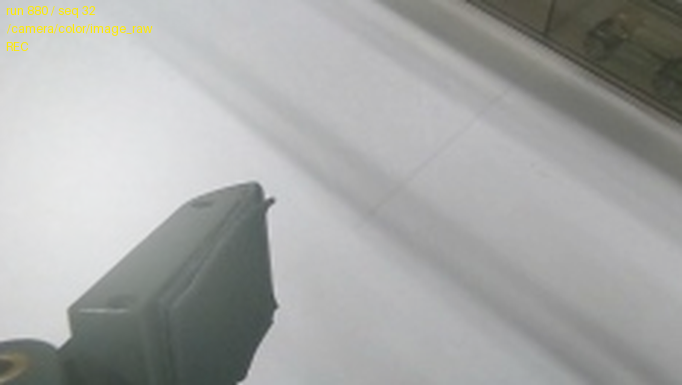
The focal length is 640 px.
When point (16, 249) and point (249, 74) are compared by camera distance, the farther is point (249, 74).
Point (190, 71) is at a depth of 21.6 centimeters.
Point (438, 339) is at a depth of 15.3 centimeters.
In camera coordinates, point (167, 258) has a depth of 7.8 centimeters.
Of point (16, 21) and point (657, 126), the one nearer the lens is point (657, 126).
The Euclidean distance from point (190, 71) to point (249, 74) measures 1.8 centimeters.
